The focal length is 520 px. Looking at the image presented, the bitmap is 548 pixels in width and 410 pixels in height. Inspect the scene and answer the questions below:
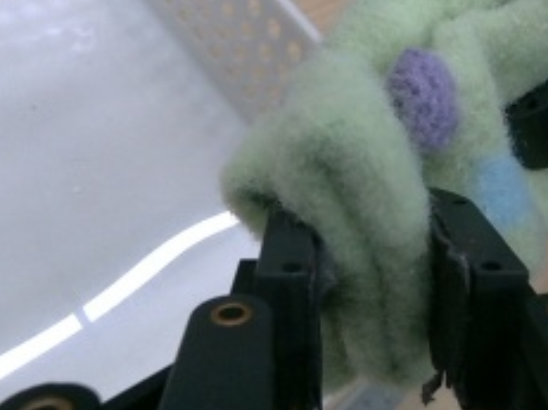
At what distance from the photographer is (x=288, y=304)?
0.072m

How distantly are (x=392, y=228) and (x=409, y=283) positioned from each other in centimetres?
1.1

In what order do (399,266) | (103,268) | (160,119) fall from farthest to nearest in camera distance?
(160,119) → (103,268) → (399,266)

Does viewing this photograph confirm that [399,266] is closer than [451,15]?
Yes

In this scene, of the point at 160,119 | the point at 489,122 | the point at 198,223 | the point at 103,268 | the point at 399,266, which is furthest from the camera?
the point at 160,119

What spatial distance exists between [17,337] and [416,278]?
0.625 ft

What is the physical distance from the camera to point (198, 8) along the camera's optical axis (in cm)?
28.0

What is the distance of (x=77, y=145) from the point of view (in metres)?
0.266

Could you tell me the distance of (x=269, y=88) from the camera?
265mm

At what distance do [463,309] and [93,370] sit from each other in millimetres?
189

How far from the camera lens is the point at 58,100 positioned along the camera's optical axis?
0.899 ft

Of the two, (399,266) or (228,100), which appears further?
(228,100)

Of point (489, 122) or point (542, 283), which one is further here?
point (542, 283)

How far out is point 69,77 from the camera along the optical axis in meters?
0.282

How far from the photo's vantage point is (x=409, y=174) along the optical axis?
82 millimetres

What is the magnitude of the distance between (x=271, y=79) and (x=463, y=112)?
162mm

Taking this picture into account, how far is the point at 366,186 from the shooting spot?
7.9cm

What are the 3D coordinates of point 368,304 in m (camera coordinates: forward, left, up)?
(0.089, -0.017, -0.017)

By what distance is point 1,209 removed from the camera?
0.794 feet

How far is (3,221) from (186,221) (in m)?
0.079

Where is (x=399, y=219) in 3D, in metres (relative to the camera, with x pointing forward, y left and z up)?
(0.081, -0.020, -0.002)

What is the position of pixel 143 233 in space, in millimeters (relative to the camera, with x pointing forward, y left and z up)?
(254, 61, -14)

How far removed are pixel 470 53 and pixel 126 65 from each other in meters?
0.230
